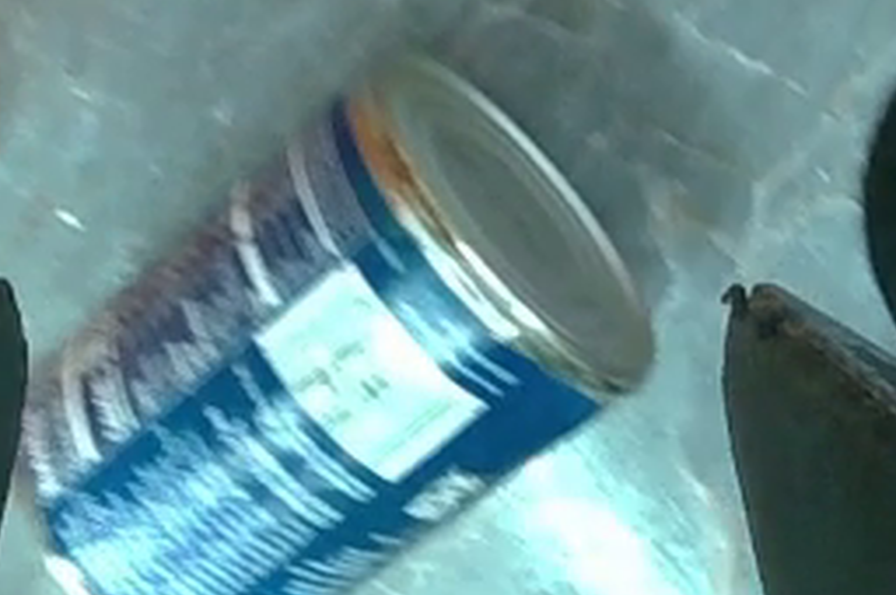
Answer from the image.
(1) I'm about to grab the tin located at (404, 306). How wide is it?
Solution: Around 7.3 centimeters
